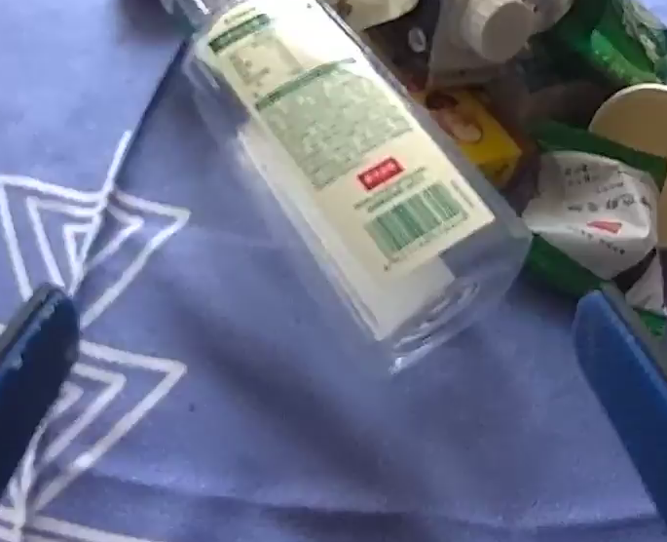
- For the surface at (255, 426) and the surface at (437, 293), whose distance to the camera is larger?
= surface at (255, 426)
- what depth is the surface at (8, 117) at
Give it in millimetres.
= 227
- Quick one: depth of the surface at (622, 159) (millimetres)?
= 233
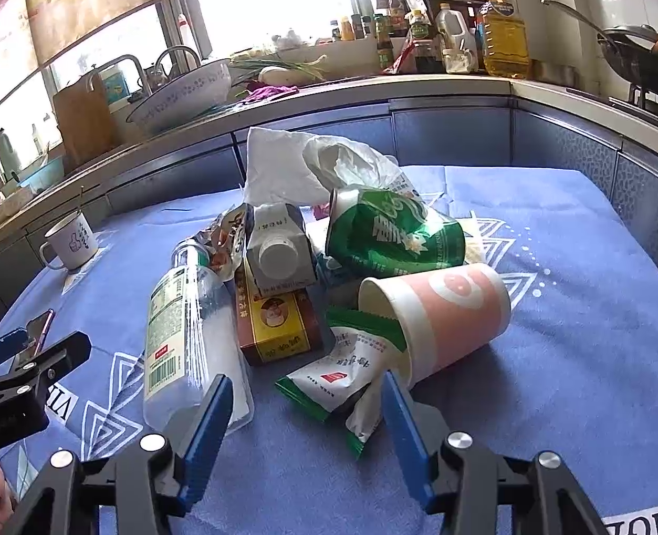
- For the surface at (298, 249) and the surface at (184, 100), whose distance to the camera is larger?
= surface at (184, 100)
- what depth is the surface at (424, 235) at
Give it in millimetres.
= 236
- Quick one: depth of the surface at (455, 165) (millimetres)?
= 823
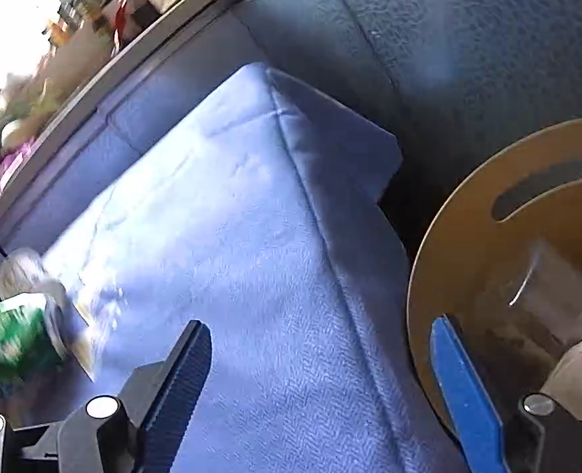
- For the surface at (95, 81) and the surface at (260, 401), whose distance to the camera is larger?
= surface at (95, 81)
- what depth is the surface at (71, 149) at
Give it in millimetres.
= 783
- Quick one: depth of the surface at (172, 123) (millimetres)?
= 872
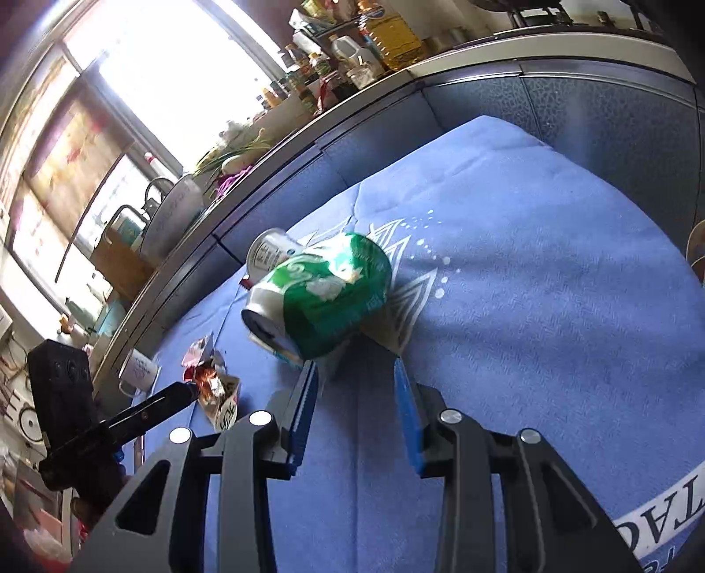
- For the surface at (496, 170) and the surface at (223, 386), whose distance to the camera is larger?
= surface at (223, 386)
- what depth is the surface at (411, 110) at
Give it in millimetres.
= 671
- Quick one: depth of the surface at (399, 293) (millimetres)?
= 212
